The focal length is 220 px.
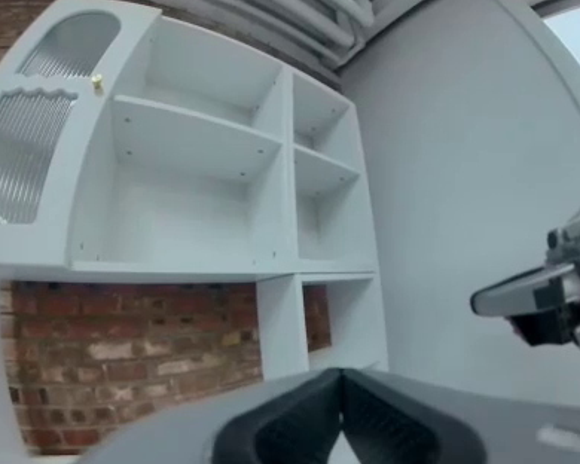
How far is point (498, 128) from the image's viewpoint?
582 millimetres

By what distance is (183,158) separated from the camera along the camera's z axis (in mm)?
600

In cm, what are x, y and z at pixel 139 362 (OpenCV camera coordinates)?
(-44.1, 34.9, 53.3)

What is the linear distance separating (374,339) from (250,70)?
0.926 m

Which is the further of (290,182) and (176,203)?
(176,203)

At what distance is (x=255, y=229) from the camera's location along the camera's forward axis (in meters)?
0.657

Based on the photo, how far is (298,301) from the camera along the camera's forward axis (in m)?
0.483

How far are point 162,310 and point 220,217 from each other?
323 millimetres

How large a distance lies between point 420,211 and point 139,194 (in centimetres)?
99.1

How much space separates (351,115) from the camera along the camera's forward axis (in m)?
0.793

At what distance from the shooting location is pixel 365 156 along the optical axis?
114.4 cm

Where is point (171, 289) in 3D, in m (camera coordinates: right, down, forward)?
(-0.357, 0.163, 0.640)

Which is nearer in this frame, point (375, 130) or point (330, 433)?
point (330, 433)

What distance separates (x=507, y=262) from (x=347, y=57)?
135.0 cm

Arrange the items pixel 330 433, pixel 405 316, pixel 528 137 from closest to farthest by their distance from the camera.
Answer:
1. pixel 330 433
2. pixel 528 137
3. pixel 405 316

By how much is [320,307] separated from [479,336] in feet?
2.060

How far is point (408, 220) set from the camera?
0.886 meters

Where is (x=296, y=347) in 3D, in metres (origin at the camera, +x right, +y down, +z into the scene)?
(0.009, 0.254, 0.459)

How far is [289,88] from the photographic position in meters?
0.639

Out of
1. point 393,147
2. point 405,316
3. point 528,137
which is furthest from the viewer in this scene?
point 393,147

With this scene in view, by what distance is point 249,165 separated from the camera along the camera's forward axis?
2.162 ft

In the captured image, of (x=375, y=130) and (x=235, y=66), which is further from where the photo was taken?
(x=375, y=130)

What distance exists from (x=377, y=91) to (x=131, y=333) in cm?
152.3
